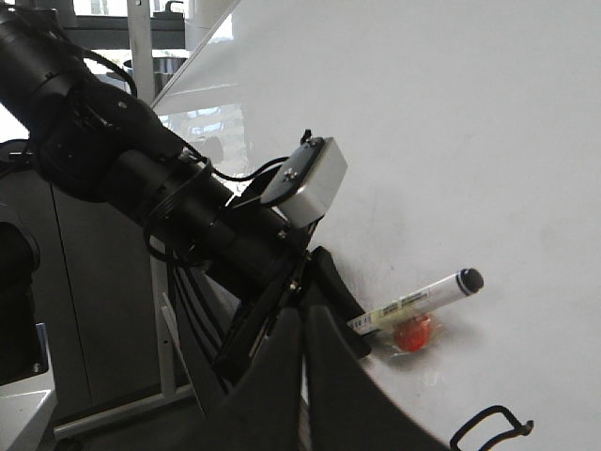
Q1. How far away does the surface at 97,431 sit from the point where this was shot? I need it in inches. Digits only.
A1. 46.6

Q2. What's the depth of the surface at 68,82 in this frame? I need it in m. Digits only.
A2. 0.275

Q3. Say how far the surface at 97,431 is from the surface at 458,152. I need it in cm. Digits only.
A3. 120.5

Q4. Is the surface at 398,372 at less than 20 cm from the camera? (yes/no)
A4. No.

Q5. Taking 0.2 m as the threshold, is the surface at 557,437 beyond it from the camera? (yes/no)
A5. Yes.

